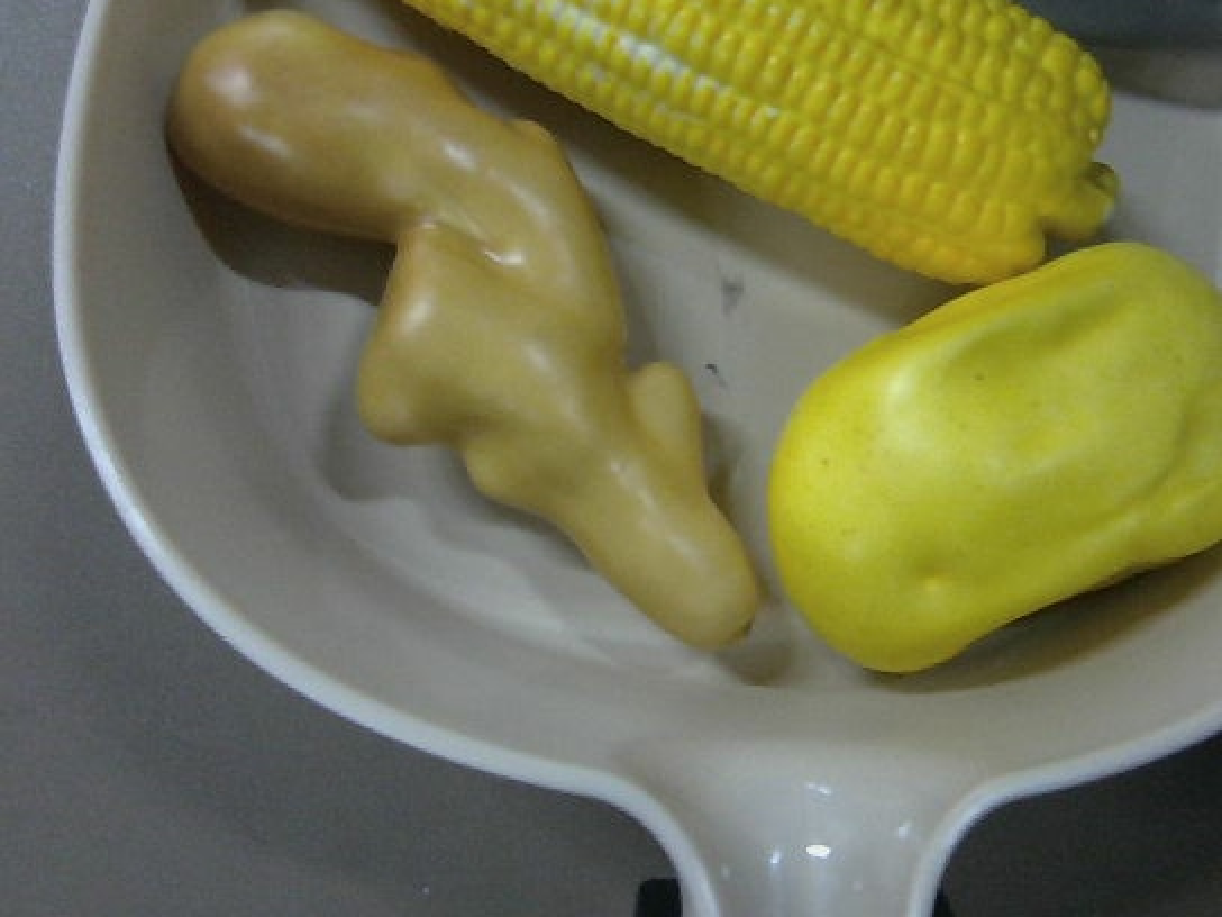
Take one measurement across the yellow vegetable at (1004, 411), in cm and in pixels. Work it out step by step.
Actual size ≈ 5.1 cm
Endpoints: (957, 300), (1081, 591)
Size in the image = √((1081 − 957)² + (591 − 300)²) = 316 px
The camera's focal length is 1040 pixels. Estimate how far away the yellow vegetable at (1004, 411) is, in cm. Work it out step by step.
Distance = focal length × actual size ÷ size in the image = 1040 × 5.1 ÷ 316 = 16.8 cm
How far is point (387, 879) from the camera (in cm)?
19.3
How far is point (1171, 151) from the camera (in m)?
0.226
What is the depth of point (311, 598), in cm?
16.0
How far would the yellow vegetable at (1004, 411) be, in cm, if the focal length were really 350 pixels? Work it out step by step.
Distance = focal length × actual size ÷ size in the image = 350 × 5.1 ÷ 316 = 5.6 cm
